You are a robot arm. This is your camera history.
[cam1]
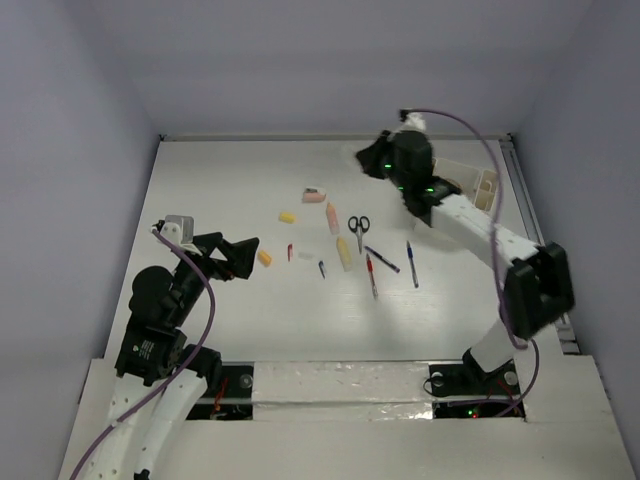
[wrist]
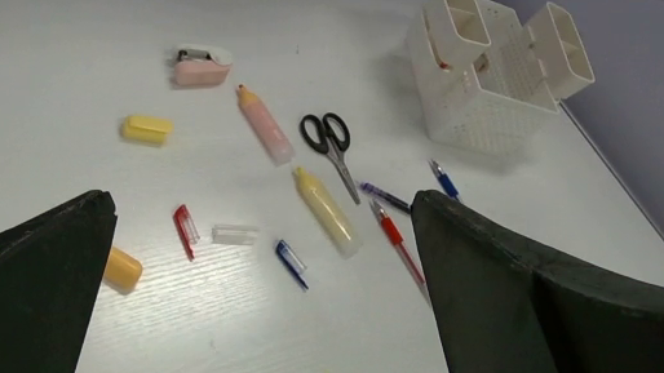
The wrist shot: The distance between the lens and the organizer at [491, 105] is 0.58 metres.
